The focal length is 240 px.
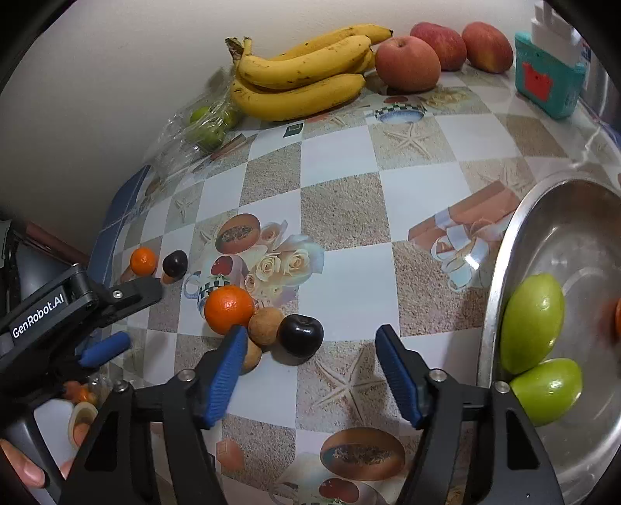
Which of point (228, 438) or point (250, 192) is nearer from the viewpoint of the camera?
point (228, 438)

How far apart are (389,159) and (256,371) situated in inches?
7.50

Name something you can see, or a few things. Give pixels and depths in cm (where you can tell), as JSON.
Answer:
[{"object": "checked tablecloth", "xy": [349, 218], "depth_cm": 16.7}, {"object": "steel bowl", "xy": [505, 272], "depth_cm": 8.6}, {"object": "dark plum", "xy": [301, 335], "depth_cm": 13.1}, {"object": "teal tissue box", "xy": [547, 78]}]

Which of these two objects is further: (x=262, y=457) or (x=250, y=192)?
(x=250, y=192)

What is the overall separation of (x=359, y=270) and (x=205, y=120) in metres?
0.272

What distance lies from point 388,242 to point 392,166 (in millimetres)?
65

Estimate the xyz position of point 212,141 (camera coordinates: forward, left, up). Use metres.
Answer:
(0.276, 0.133, 0.173)

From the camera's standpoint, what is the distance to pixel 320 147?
0.201m

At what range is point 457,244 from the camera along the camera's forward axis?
12.9cm

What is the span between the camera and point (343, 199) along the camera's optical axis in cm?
17.3

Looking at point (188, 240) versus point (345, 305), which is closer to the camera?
point (345, 305)

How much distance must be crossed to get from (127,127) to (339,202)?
525 mm

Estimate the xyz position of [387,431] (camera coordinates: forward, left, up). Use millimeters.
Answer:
(109, -45, -95)

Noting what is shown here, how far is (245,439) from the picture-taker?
5.46 inches

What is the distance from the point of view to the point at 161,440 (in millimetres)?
165

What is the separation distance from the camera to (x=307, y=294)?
0.161 m

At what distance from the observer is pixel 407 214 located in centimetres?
14.9

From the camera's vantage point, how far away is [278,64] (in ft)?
0.621
